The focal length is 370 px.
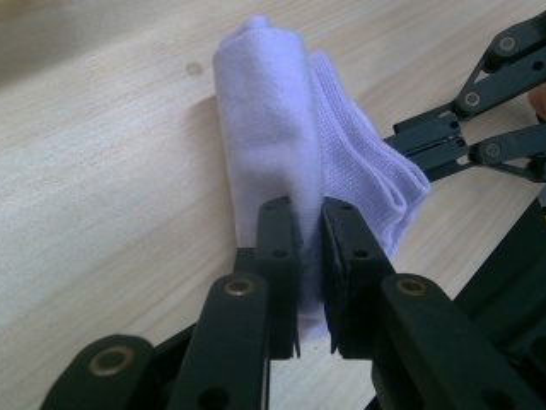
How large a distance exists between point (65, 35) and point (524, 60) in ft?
0.525

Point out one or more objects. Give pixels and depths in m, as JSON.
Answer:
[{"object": "sock", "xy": [272, 128], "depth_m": 0.093}]

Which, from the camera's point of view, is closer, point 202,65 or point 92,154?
point 92,154

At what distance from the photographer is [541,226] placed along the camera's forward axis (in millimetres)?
307

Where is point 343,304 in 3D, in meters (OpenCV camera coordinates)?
(0.014, 0.020, 0.074)

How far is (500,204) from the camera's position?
0.678 feet

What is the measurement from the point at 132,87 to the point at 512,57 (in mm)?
138

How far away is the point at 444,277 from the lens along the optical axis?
18.2 cm

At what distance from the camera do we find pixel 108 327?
0.118m

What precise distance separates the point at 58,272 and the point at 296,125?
0.086 metres

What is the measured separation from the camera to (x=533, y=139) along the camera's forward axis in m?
0.131

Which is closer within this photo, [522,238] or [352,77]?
[352,77]

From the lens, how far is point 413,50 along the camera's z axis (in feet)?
0.645

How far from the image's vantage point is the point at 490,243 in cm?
19.8

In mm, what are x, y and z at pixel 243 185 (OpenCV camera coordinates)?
(-8, -5, 100)

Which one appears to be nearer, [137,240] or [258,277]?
[258,277]

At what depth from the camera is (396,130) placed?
15.0cm

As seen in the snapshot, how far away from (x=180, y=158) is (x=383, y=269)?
0.089 m
